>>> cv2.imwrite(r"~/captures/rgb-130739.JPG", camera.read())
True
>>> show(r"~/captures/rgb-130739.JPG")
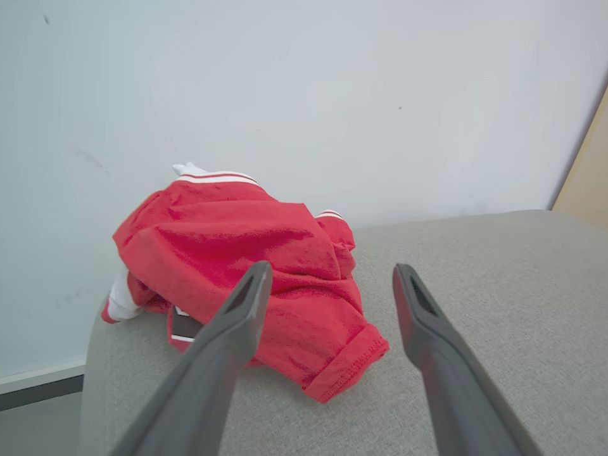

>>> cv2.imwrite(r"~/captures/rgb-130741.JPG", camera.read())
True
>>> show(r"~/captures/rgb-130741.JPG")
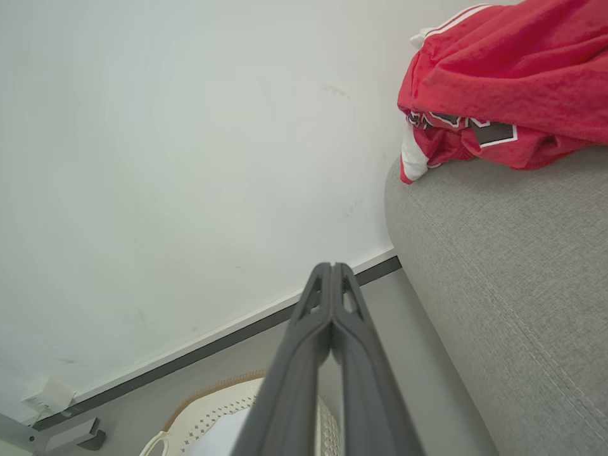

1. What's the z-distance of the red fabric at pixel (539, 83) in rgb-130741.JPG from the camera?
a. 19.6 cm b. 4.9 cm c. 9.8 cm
a
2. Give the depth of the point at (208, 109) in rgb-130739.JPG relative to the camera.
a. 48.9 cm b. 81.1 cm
a
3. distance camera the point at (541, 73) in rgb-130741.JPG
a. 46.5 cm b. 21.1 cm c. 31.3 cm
b
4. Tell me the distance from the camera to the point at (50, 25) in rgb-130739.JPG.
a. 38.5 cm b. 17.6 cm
a
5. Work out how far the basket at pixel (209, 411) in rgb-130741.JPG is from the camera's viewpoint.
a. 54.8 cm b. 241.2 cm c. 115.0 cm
a
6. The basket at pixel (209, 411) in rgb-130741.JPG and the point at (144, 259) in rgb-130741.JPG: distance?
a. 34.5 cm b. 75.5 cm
a
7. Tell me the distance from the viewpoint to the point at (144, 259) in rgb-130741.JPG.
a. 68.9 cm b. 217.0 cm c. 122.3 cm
a
